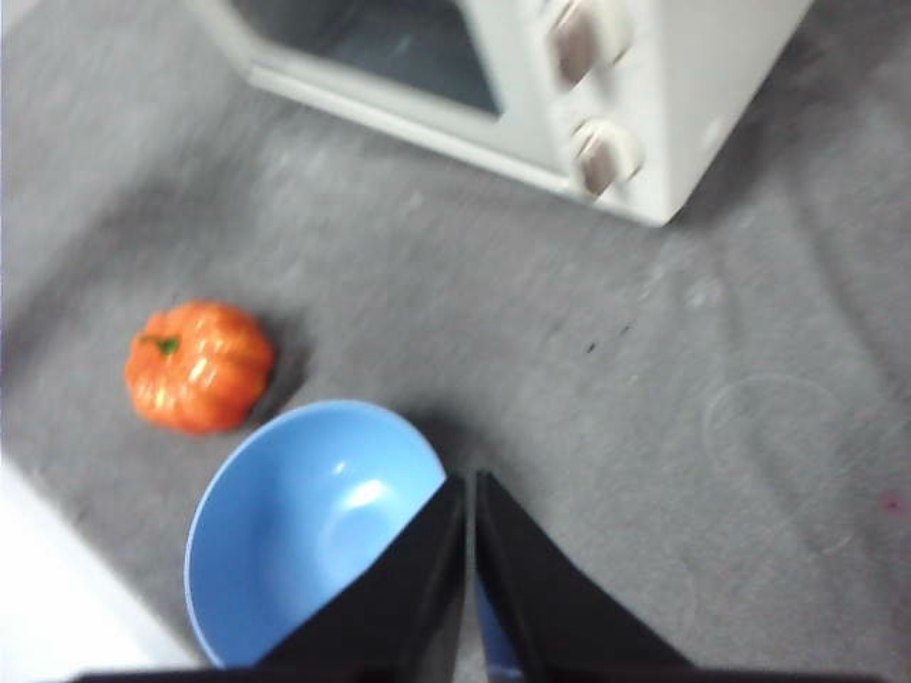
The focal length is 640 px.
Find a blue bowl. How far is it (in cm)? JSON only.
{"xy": [318, 491], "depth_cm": 36.0}
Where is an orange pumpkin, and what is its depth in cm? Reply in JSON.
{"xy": [201, 362], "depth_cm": 37.4}
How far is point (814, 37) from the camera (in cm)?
41.2
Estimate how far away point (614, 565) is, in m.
0.312
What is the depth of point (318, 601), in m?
0.342
